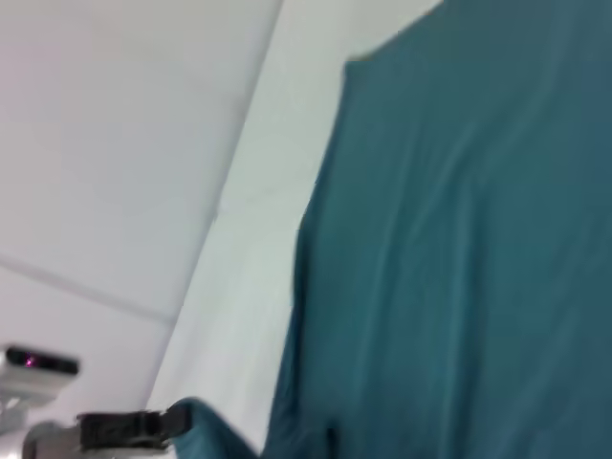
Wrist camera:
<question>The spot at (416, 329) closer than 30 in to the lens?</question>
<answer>Yes.</answer>
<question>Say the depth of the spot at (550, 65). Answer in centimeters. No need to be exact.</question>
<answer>Close to 44 cm.</answer>
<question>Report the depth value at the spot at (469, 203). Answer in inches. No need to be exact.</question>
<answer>It's about 17 in away.</answer>
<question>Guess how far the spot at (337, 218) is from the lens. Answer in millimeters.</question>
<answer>The camera is 613 mm from the spot at (337, 218).</answer>
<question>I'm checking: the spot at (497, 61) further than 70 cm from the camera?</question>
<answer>No.</answer>
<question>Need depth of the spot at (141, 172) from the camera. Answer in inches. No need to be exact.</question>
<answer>37 in.</answer>
